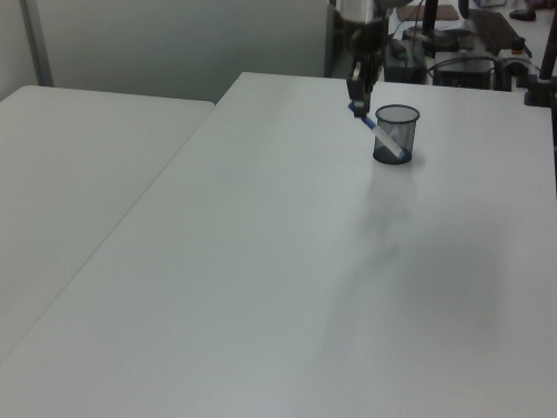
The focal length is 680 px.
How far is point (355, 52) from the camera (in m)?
1.152
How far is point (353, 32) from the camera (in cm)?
113.5
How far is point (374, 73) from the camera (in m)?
1.206
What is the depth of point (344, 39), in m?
1.162
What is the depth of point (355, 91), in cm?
117.7
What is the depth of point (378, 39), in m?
1.134
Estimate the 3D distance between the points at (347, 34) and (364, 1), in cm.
6.8
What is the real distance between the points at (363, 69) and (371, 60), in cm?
4.2
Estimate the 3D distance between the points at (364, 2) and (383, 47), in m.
0.091
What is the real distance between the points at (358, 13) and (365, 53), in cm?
7.0
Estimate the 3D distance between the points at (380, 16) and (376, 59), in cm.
9.7
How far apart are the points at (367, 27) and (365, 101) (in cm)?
14.0
